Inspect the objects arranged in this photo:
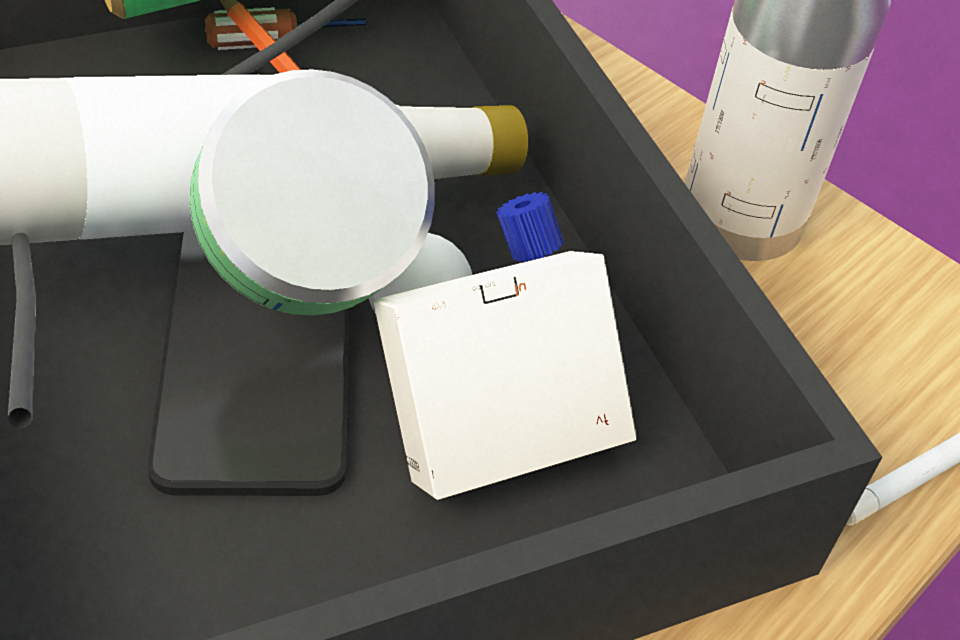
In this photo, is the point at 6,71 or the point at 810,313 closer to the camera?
the point at 810,313

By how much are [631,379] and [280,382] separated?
14.2cm

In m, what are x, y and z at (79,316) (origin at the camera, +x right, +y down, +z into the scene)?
(-0.163, -0.001, 0.531)

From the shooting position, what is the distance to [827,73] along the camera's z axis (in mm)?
510

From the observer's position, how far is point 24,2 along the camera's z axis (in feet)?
2.04

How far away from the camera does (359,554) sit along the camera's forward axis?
0.47 meters

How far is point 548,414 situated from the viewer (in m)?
0.48

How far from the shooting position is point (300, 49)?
657 millimetres

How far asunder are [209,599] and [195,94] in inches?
7.28

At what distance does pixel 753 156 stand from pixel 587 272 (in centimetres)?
11.4

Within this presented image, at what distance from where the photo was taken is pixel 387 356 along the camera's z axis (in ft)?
1.57

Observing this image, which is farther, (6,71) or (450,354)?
(6,71)

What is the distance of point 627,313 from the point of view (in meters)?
0.56

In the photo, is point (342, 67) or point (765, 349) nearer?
point (765, 349)

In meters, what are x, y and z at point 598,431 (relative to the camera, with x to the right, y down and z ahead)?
(0.044, 0.041, 0.483)

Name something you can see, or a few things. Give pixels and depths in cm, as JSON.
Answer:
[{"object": "gear", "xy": [530, 227], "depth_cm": 49.6}, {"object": "can", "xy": [311, 192], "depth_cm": 45.7}]

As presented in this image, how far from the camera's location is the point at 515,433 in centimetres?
47.2

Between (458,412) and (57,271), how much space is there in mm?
195
